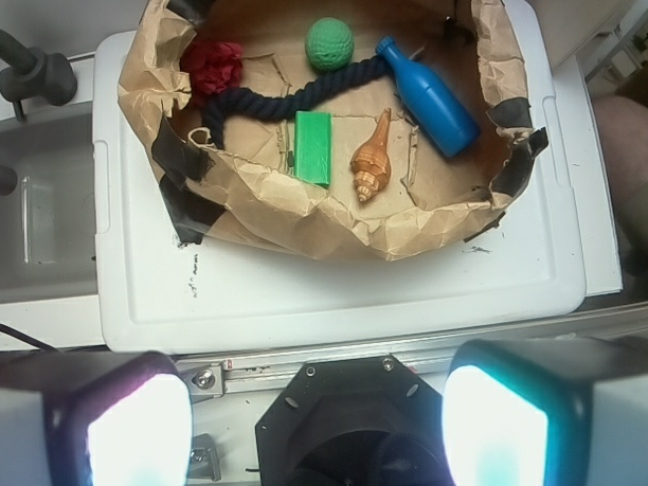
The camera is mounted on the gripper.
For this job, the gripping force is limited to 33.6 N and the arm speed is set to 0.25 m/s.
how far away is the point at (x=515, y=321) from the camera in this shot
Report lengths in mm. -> 294
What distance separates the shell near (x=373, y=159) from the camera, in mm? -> 278
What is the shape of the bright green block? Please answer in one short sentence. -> The block is a rectangular prism.
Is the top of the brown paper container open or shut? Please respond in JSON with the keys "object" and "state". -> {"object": "brown paper container", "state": "open"}
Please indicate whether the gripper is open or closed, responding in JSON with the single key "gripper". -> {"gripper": "open"}
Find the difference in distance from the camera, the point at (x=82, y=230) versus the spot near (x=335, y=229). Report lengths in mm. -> 103
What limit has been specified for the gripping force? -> 33.6 N
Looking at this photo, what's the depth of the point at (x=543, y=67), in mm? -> 313
